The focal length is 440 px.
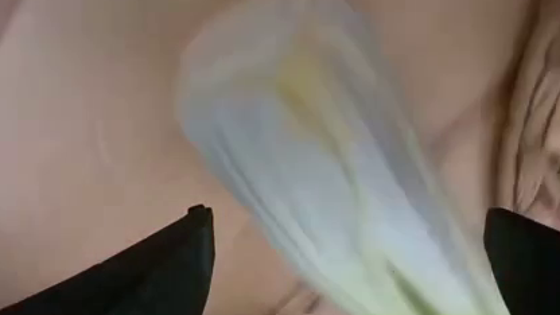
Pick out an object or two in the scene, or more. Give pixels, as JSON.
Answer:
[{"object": "celery stalk", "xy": [333, 186]}]

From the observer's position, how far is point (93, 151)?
0.437ft

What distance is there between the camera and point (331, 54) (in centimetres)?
11.9

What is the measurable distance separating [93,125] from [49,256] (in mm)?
54

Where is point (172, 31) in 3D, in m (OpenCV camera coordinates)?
(-0.028, -0.033, 0.117)

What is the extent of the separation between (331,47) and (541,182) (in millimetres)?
110

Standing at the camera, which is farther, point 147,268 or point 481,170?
point 481,170

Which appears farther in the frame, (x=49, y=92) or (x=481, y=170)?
(x=481, y=170)

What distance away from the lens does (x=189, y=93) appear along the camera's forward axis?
12.3 centimetres

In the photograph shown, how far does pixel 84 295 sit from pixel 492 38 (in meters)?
0.130

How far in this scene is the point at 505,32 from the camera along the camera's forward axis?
0.432 ft

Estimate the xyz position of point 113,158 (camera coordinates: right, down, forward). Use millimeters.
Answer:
(-50, 0, 136)

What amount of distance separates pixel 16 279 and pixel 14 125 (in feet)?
0.199

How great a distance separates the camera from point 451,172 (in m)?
0.164

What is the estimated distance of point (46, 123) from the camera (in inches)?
4.94

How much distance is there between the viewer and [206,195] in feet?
0.494

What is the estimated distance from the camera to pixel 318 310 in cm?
20.3

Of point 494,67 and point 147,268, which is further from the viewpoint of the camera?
point 494,67
